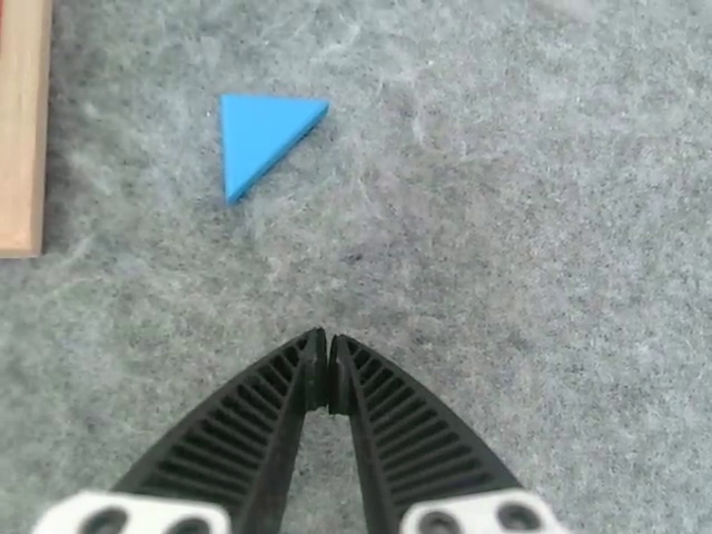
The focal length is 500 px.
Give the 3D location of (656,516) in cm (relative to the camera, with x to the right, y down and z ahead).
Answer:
(11.0, 9.2, 18.2)

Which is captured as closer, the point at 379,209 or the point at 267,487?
the point at 267,487

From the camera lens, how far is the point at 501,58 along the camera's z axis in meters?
0.206

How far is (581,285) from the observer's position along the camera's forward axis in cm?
19.5

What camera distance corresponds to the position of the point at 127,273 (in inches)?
5.91

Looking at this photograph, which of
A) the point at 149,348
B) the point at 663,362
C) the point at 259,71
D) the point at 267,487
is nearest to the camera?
the point at 267,487

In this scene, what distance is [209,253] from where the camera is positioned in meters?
0.158

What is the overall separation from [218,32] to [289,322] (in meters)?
0.102

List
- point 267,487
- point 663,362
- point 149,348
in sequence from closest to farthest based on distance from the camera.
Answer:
point 267,487, point 149,348, point 663,362

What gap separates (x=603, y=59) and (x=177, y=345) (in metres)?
0.211

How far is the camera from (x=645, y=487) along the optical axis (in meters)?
0.183

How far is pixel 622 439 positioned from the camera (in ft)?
0.607

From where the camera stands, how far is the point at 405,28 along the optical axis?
19.5 cm

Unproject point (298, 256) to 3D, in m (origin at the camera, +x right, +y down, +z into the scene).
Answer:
(-0.017, -0.002, 0.165)

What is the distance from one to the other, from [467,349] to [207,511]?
0.392 feet

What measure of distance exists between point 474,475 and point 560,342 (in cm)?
11.6

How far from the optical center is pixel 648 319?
20.0cm

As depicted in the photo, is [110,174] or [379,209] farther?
[379,209]

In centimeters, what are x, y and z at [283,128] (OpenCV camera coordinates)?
(-2.2, -4.4, 16.6)

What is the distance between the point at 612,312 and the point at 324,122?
0.131 metres

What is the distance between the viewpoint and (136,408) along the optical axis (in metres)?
0.143

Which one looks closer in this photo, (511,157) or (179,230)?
(179,230)

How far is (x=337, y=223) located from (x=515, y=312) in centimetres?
7.3
